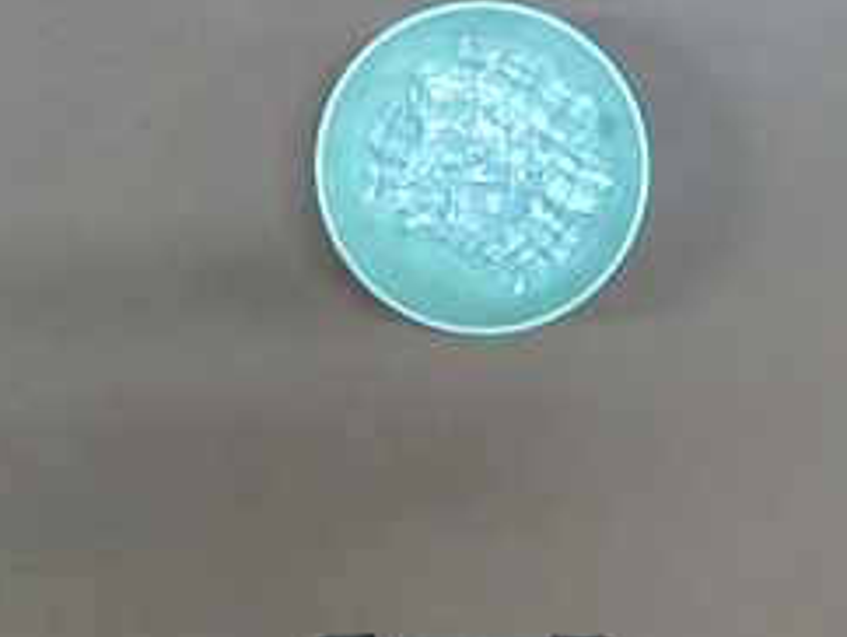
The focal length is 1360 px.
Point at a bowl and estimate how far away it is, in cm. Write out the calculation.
Position in the image: (477, 166)
Edges: (316, 168), (652, 168)
Size in the image = 652 - 316 = 336 px
Physical size ~ 13.9 cm
Depth = focal length * physical size / size in the image = 1360 * 13.9 / 336 = 56.3 cm
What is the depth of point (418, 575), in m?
0.622
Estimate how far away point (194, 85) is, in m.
0.597
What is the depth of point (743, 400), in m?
0.607
